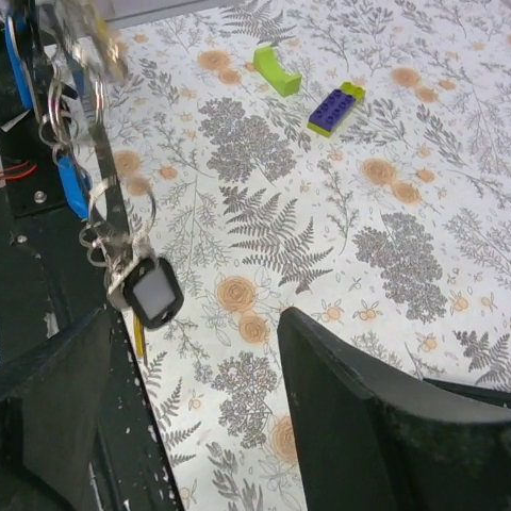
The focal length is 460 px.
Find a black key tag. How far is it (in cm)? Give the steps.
Position in the image: (152, 290)
Edges: (132, 307), (175, 277)
Size in the image = sqrt((175 - 132)**2 + (307 - 277)**2) = 52 px
Physical size ~ 1.9 cm
Distance = focal length * physical size / size in the image = 460 * 1.9 / 52 = 16.8 cm
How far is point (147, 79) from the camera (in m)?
0.630
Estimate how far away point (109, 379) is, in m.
0.425
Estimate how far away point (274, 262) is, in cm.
48.7
